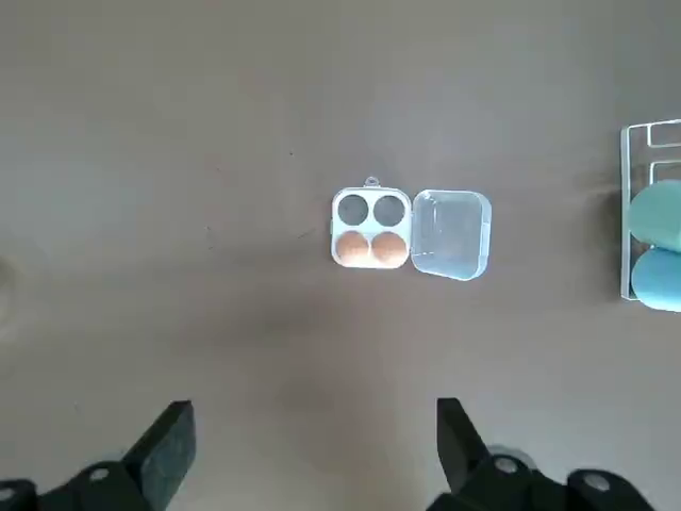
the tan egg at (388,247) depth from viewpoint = 0.525 metres.
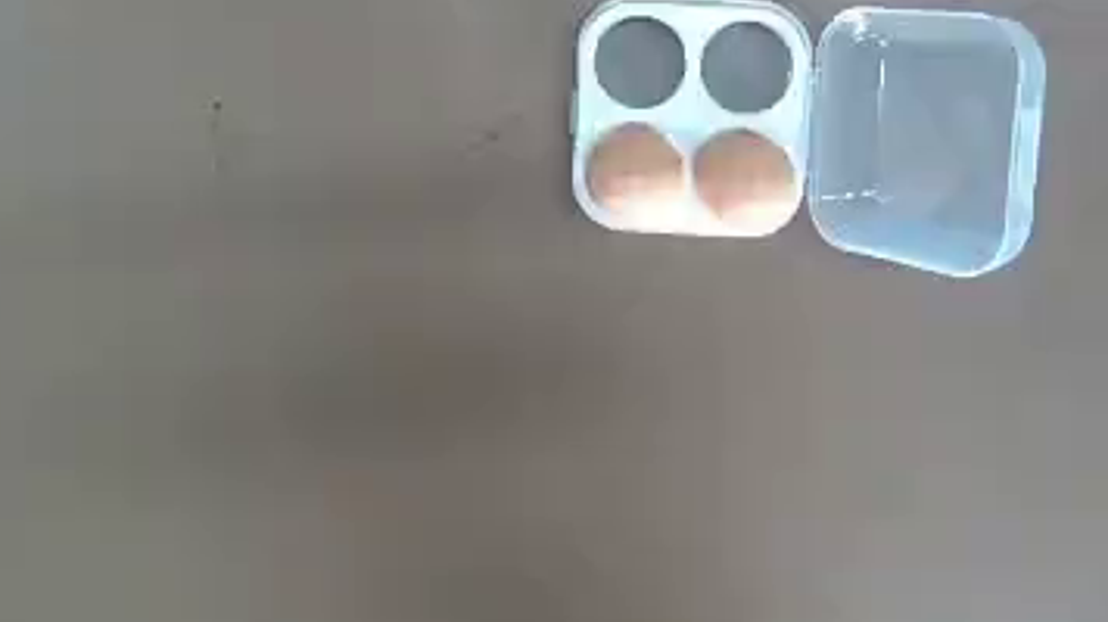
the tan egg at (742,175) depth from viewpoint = 0.520 metres.
